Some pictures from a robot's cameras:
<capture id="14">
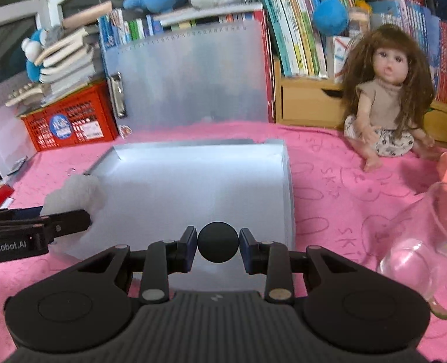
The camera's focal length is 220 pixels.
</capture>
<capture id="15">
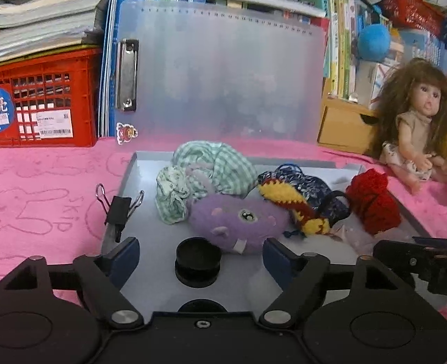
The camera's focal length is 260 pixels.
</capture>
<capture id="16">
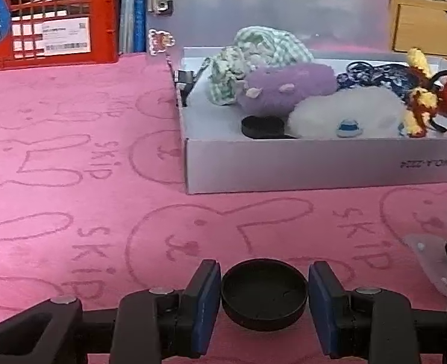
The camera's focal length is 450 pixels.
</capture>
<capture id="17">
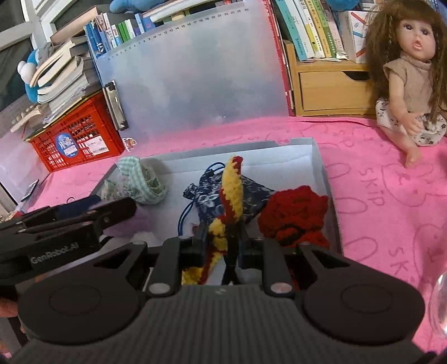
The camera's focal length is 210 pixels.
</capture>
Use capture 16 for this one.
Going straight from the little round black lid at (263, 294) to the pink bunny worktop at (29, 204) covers 15.5 centimetres.
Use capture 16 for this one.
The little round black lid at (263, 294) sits 16.6 centimetres from the camera.
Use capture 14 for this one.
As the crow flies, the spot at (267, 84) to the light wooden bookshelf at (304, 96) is 7.9 centimetres.
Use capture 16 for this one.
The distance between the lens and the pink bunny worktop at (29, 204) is 24.7 centimetres.
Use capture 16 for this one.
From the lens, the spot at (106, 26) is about 50.3 centimetres away.
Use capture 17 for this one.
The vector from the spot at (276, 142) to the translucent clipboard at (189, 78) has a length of 19.2 centimetres.
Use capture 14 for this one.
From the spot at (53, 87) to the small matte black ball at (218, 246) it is 56.5 centimetres.
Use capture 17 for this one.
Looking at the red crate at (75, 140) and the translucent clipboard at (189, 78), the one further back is the red crate.
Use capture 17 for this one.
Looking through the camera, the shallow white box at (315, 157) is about 21.1 centimetres away.
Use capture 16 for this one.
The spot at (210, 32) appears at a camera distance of 52.5 centimetres.
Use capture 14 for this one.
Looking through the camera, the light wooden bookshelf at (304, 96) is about 37.5 centimetres away.
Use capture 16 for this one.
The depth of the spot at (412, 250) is 21.3 centimetres.
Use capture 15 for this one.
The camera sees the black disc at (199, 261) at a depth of 17.7 centimetres.
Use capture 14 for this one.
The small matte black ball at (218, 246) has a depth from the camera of 12.3 centimetres.
